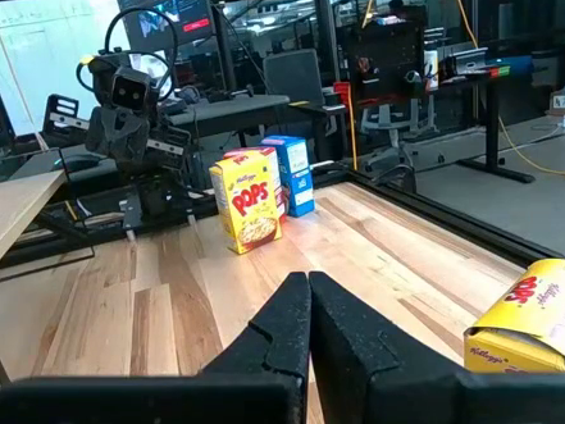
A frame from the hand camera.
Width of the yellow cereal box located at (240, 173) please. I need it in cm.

About 8.3 cm across.

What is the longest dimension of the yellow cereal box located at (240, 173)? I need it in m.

0.133 m end to end.

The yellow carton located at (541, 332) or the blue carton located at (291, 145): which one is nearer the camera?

Pretty sure it's the yellow carton.

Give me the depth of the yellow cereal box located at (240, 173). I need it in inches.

It's roughly 22.4 in from the lens.

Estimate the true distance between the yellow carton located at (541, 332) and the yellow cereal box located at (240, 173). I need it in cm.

About 44.4 cm apart.

